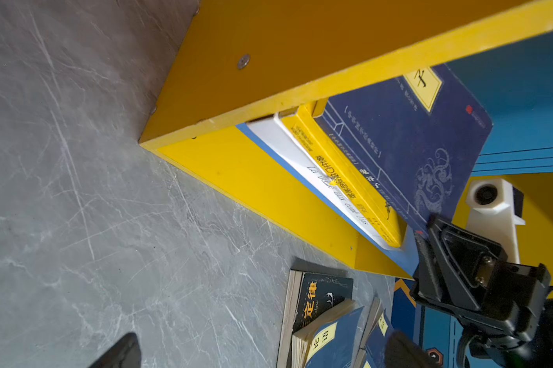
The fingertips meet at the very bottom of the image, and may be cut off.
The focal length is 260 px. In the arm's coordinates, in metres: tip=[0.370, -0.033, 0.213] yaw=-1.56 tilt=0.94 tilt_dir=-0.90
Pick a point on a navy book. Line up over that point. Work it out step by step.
Navy book: pixel (411, 126)
Going straight down, the gripper lands at: (92, 269)
Gap right in the image ≈ 0.177 m
Gap up in the image ≈ 0.113 m
Image right, in the arm's axes = (cos(yaw), sin(yaw)) = (cos(-1.56), sin(-1.56)) = (0.011, -1.000)
Image up, in the arm's axes = (-sin(yaw), cos(yaw)) = (1.000, 0.011)
Move = gap right × image right + gap up × image up = 0.177 × (0.011, -1.000) + 0.113 × (1.000, 0.011) = (0.115, -0.176) m
Target = tip + move = (0.370, -0.033) + (0.115, -0.176) = (0.485, -0.209) m
Length of the move = √(0.115² + (-0.176)²) = 0.210 m
Lined up before the move (within 0.02 m)? 0.210 ≥ 0.02, so no
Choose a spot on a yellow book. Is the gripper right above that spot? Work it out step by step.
Yellow book: pixel (327, 155)
Going straight down, the gripper lands at: (92, 269)
Gap right in the image ≈ 0.085 m
Gap up in the image ≈ 0.080 m
Image right, in the arm's axes = (cos(yaw), sin(yaw)) = (cos(-1.56), sin(-1.56)) = (0.011, -1.000)
Image up, in the arm's axes = (-sin(yaw), cos(yaw)) = (1.000, 0.011)
Move = gap right × image right + gap up × image up = 0.085 × (0.011, -1.000) + 0.080 × (1.000, 0.011) = (0.081, -0.084) m
Target = tip + move = (0.370, -0.033) + (0.081, -0.084) = (0.451, -0.117) m
Length of the move = √(0.081² + (-0.084)²) = 0.117 m
Lined up (within 0.02 m)? 0.117 ≥ 0.02, so no
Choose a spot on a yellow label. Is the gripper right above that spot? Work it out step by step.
Yellow label: pixel (424, 81)
Going straight down, the gripper lands at: (92, 269)
Gap right in the image ≈ 0.195 m
Gap up in the image ≈ 0.153 m
Image right, in the arm's axes = (cos(yaw), sin(yaw)) = (cos(-1.56), sin(-1.56)) = (0.011, -1.000)
Image up, in the arm's axes = (-sin(yaw), cos(yaw)) = (1.000, 0.011)
Move = gap right × image right + gap up × image up = 0.195 × (0.011, -1.000) + 0.153 × (1.000, 0.011) = (0.155, -0.193) m
Target = tip + move = (0.370, -0.033) + (0.155, -0.193) = (0.525, -0.226) m
Length of the move = √(0.155² + (-0.193)²) = 0.248 m
Lined up (within 0.02 m)? 0.248 ≥ 0.02, so no
